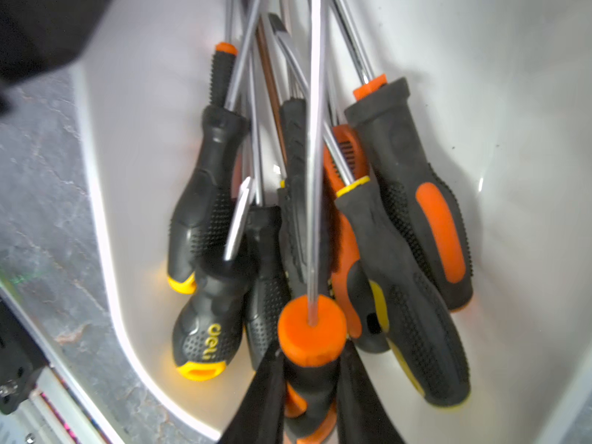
Question: Say the depth of the spot at pixel <374, 350>. Answer in a sentence.
Answer: It's about 10.8 cm away.

Question: How far away does the spot at pixel <457, 166> sit from the point where this was shot? Tell me briefly.
Answer: Estimated at 11.7 cm.

Question: Could you work out the distance between the spot at pixel <332, 428> and the spot at pixel <429, 89>? Tell me briefly.
Answer: Looks like 13.6 cm.

Question: Is the spot at pixel <495, 106> or the spot at pixel <407, 354> the nearer one? Answer in a sentence.
Answer: It's the spot at pixel <407, 354>.

Question: Straight-line distance, the spot at pixel <374, 350> to the spot at pixel <457, 166>? Tell me briefly.
Answer: Roughly 8.9 cm in a straight line.

Question: How far does the camera sit from the spot at pixel <429, 89>? Tell me briefly.
Answer: About 11.9 cm from the camera.

